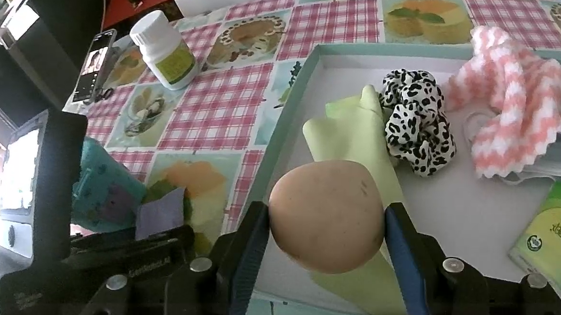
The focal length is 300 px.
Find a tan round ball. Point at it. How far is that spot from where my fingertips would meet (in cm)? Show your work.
Where the fingertips would meet: pixel (325, 212), depth ≈ 12.9 cm
Tan round ball: pixel (327, 211), depth ≈ 10.7 cm
Ahead = object depth − fingertip depth = 10.7 − 12.9 = -2.2 cm
Right of the fingertips ≈ 0.0 cm
Down from the fingertips ≈ -0.6 cm
Total distance = √(ahead² + right² + down²) = √((-2.2)² + 0.0² + (-0.6)²) = 2.3 cm
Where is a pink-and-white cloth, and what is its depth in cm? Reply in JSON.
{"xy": [521, 86], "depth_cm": 16.2}
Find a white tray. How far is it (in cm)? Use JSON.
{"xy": [476, 218], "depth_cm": 18.1}
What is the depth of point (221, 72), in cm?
36.1
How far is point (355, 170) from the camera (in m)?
0.118
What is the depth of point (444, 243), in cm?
17.7
